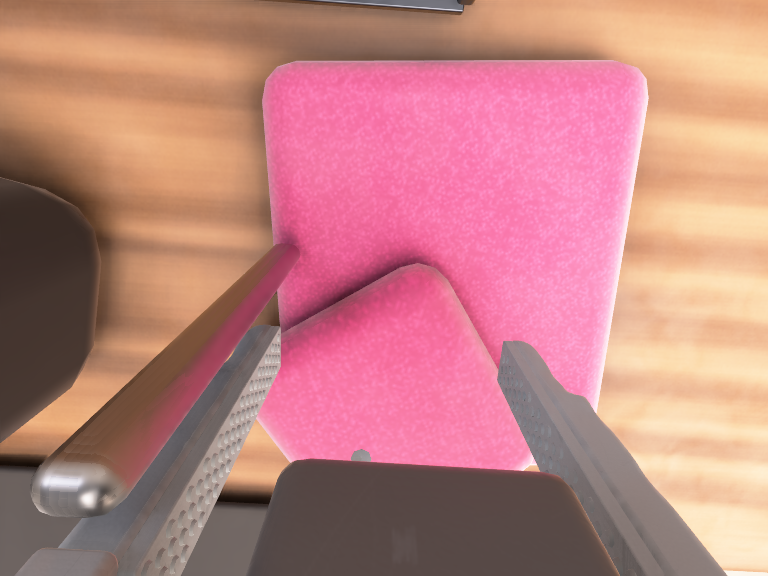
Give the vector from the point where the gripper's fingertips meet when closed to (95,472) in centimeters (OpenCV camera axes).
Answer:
(-4.5, 0.3, -10.0)

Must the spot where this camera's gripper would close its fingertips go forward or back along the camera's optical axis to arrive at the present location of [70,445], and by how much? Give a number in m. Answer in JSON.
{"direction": "back", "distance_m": 0.097}

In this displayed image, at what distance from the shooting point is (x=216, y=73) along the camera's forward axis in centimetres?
22.5

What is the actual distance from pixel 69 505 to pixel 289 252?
5.57 inches

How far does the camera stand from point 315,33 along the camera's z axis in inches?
8.64

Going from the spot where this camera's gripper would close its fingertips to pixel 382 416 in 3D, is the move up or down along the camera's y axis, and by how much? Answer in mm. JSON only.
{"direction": "down", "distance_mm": 38}

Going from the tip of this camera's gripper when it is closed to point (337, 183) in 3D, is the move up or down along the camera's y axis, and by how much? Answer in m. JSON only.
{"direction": "up", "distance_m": 0.073}

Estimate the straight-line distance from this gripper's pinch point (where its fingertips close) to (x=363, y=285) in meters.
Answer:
0.063

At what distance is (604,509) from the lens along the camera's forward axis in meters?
0.088

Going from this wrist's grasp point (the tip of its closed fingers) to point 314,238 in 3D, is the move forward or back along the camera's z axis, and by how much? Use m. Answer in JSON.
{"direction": "forward", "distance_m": 0.048}

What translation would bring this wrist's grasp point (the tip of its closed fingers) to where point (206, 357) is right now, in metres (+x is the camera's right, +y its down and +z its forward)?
(-0.043, -0.008, -0.063)

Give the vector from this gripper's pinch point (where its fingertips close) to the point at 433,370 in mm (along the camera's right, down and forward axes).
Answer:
(21, 14, 42)

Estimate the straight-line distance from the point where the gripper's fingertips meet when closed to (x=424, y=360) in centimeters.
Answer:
4.5

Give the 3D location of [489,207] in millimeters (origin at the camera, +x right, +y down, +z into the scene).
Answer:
(49, -38, 211)

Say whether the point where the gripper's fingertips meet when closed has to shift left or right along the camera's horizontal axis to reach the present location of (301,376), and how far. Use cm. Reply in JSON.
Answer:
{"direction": "left", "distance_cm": 4.1}

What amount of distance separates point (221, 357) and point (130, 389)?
1.00 inches

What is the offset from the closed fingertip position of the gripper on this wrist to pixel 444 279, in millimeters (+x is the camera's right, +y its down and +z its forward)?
(26, -28, 44)

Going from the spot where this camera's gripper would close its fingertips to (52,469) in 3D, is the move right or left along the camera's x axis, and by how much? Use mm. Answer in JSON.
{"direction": "left", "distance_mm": 51}

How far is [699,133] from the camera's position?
0.766ft
